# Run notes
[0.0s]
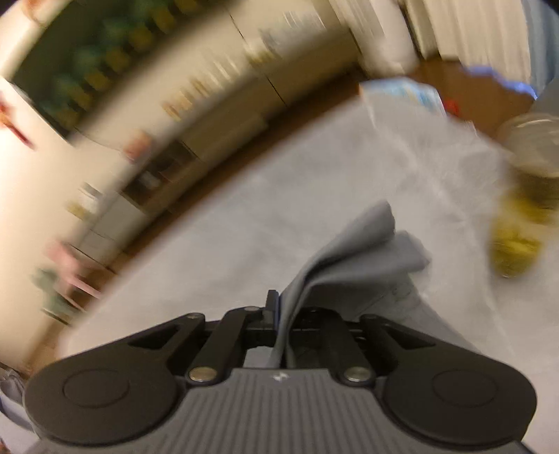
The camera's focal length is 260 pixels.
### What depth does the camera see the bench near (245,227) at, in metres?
Roughly 0.45 metres from the viewpoint.

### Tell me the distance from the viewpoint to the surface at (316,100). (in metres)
Somewhere near 1.47 metres.

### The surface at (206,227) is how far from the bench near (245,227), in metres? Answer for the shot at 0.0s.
I get 0.10 metres.

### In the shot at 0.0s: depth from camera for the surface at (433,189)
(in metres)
Roughly 0.31 metres.

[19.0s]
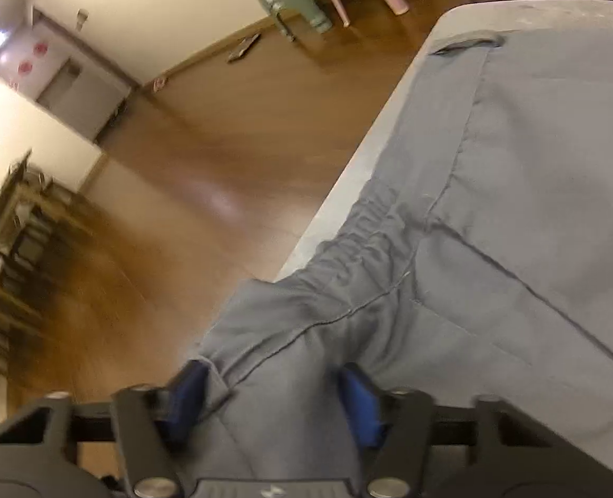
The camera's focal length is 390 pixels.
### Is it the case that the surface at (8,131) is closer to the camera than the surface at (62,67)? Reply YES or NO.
YES

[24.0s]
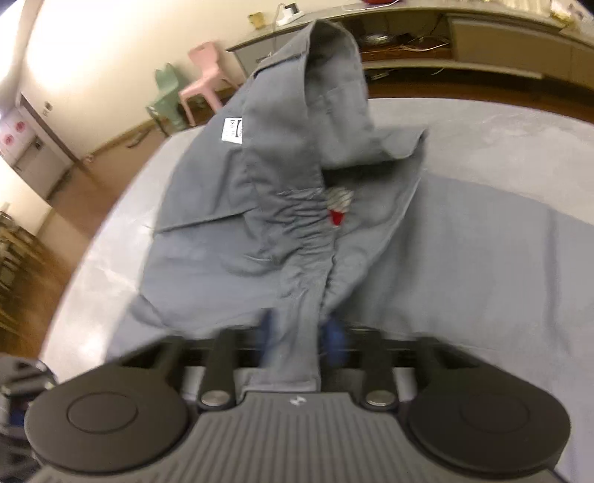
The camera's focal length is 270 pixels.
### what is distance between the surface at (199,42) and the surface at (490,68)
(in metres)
It's about 1.99 metres.

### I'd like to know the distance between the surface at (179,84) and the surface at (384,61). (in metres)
Best guess: 1.82 metres.

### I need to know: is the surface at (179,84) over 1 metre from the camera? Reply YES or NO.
YES

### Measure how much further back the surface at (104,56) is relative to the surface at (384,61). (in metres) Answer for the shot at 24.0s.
Close to 0.68 metres.

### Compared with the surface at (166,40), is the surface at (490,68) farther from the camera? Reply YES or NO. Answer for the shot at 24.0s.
NO

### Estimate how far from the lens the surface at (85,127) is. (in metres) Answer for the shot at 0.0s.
Estimated at 1.34 metres.

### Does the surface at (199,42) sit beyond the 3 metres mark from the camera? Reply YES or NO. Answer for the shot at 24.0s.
NO

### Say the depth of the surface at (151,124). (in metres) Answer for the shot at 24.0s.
Maybe 2.56 metres.

